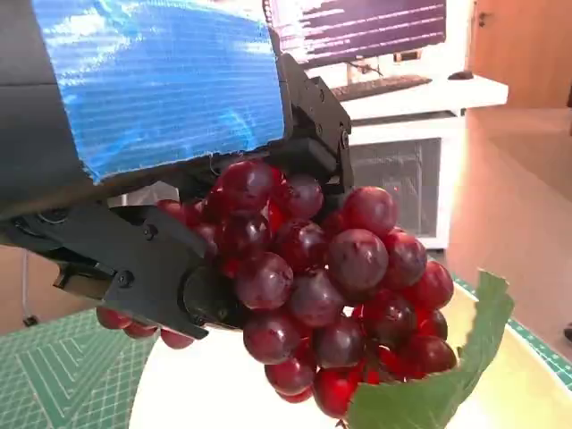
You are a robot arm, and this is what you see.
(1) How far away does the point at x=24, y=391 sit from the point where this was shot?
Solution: Around 30.4 cm
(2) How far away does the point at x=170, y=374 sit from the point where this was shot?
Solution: Around 23.2 cm
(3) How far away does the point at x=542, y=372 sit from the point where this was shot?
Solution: Around 20.0 cm
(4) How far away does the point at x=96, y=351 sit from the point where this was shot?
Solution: Around 34.0 cm
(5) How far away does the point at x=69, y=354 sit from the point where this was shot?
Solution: Around 34.1 cm
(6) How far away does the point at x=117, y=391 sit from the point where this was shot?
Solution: Around 29.1 cm
